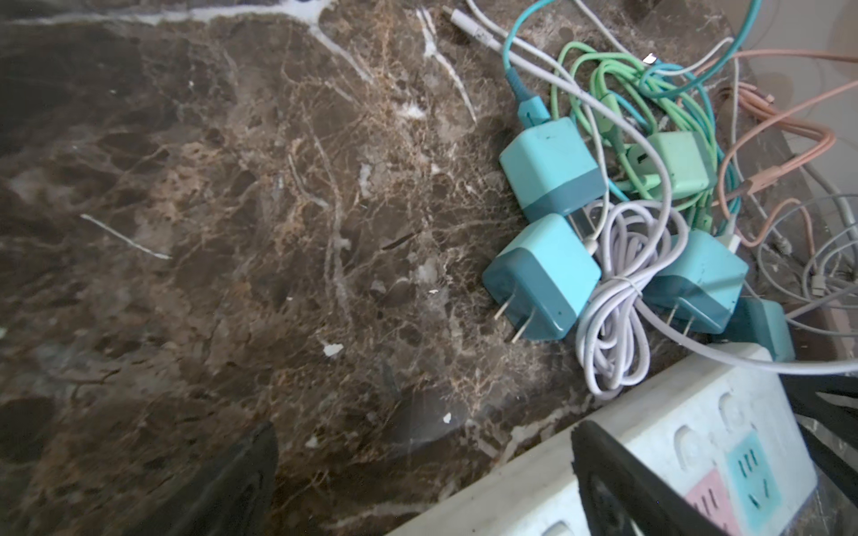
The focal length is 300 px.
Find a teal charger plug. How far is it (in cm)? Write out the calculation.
Location: (540, 278)
Edges: (503, 313), (586, 250)
Size in pixels = √((586 − 503)² + (313 − 250)²) = 104 px
Actual size ≈ 5.1 cm
Distance = focal length × actual size / size in pixels = 300 × 5.1 / 104 = 14.7 cm
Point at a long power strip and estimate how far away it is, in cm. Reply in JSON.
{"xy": [707, 425], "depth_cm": 15.1}
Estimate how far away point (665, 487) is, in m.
0.068
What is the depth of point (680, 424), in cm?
14.5
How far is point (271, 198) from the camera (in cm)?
12.2
